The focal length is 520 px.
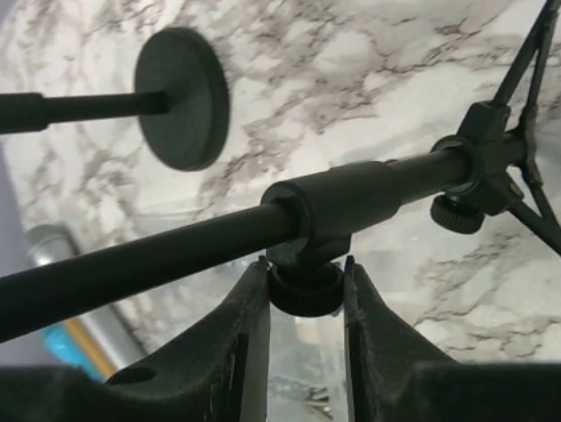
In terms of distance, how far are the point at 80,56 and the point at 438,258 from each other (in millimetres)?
415

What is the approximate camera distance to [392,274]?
0.308m

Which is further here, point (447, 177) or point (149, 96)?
point (149, 96)

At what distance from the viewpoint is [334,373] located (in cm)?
35.0

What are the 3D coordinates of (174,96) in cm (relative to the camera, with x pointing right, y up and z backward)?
(-7.8, 8.5, -39.7)

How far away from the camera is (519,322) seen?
25.6 cm

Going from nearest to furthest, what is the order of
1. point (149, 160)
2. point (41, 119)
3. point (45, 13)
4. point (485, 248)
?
point (485, 248) < point (41, 119) < point (149, 160) < point (45, 13)

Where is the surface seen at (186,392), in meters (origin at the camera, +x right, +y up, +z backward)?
(-0.012, -0.023, -0.067)

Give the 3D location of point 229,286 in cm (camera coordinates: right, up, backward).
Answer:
(-4.1, -6.2, -43.3)

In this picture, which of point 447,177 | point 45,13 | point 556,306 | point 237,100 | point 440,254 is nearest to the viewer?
point 447,177

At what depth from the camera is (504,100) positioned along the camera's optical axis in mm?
191

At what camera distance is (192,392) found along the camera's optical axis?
0.067 meters

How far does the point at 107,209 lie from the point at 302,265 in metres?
0.465

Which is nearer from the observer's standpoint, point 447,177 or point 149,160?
point 447,177

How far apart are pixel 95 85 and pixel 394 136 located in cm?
34.5

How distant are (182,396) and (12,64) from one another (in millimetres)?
702

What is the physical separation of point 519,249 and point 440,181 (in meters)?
0.110

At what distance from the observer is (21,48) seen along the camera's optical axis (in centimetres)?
63.0

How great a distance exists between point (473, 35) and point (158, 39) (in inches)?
9.78

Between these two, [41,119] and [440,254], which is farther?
[41,119]

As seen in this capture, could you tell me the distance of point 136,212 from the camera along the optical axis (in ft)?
1.691

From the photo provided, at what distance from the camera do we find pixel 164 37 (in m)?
0.397

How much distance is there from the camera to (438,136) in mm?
266
